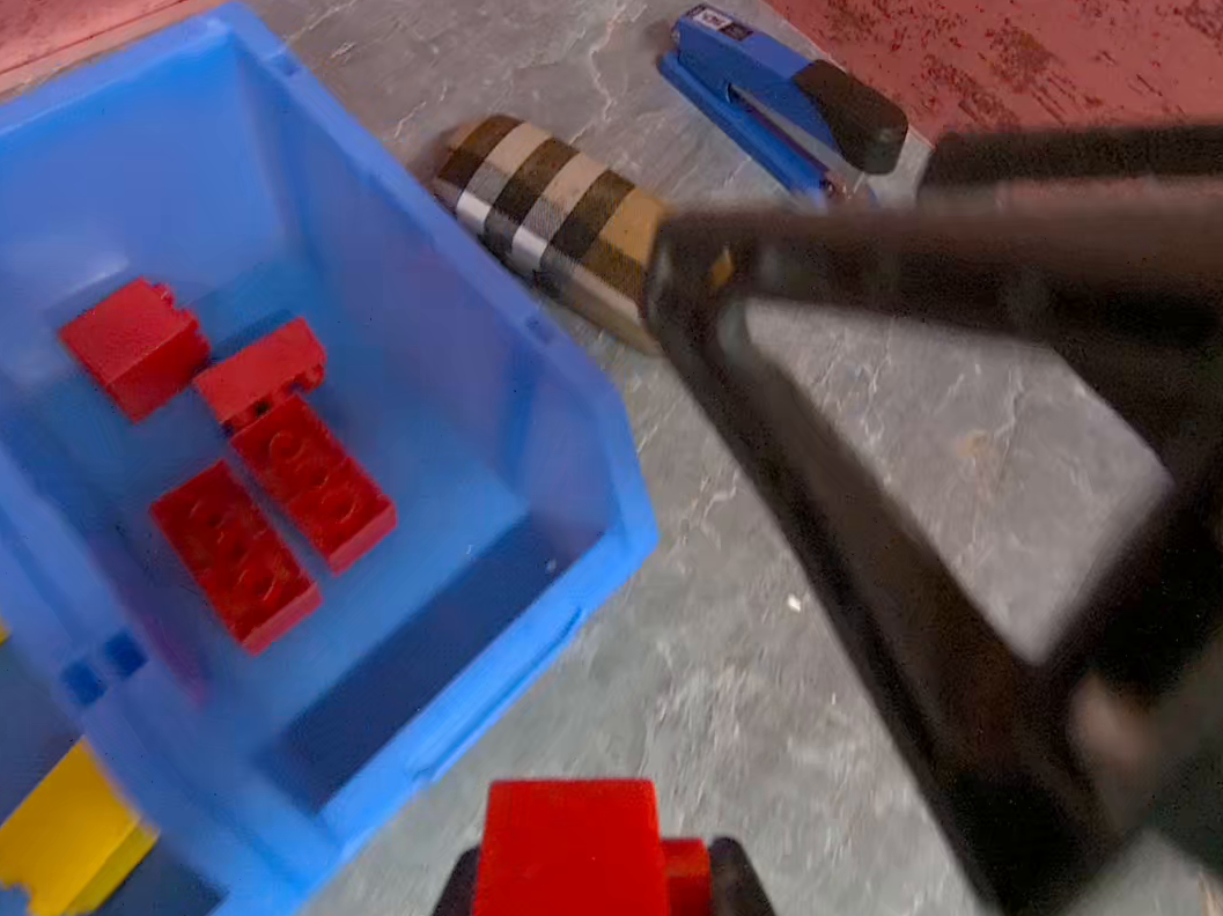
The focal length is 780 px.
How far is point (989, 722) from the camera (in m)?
0.075
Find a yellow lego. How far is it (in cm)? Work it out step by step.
Pixel: (68, 844)
Edges: (23, 800), (116, 887)
Apparent span = √((116 − 23)² + (887 − 800)²) = 127 px
True span ≈ 3.8 cm
Distance from the camera = focal length × true span / apparent span = 780 × 3.8 / 127 = 23.3 cm
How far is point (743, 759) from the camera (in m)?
0.314
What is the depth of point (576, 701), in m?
0.314
